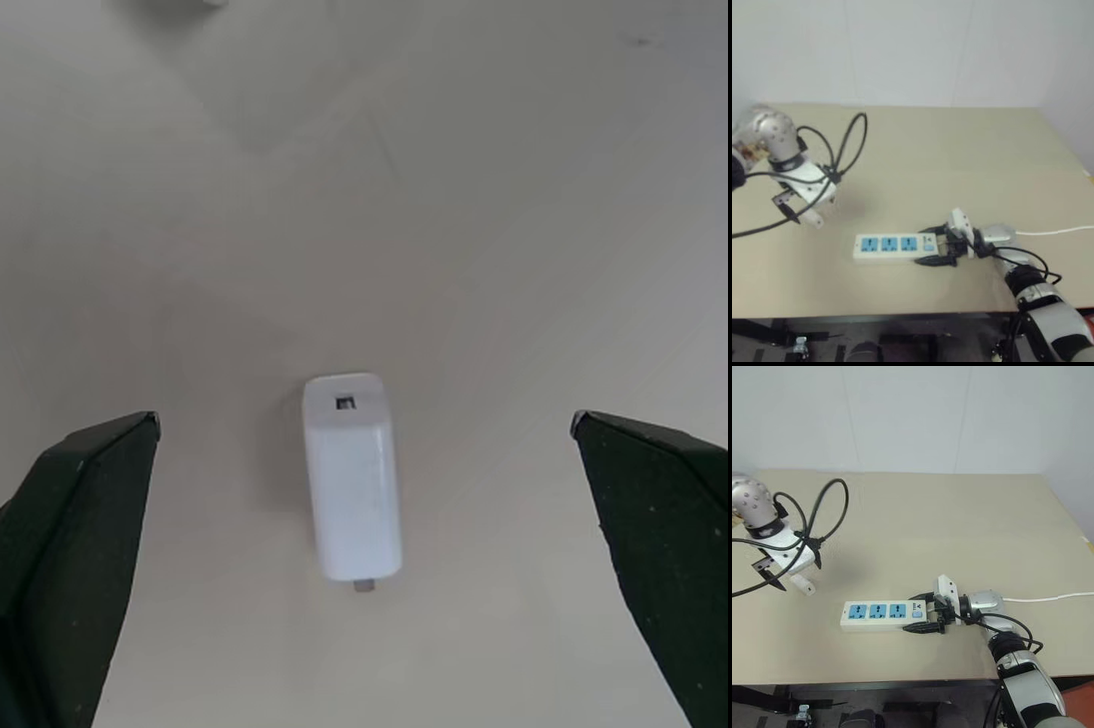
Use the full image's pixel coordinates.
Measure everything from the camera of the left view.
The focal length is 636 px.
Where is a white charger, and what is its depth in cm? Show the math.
Position in the image: (352, 474)
Edge pixels: (308, 486), (396, 475)
Size in the image = sqrt((396 - 308)^2 + (486 - 475)^2) = 89 px
Actual size ≈ 2.2 cm
Distance = focal length * actual size / size in the image = 636 * 2.2 / 89 = 15.7 cm
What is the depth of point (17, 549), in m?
0.063
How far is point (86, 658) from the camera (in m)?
0.072
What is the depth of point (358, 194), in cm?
15.7
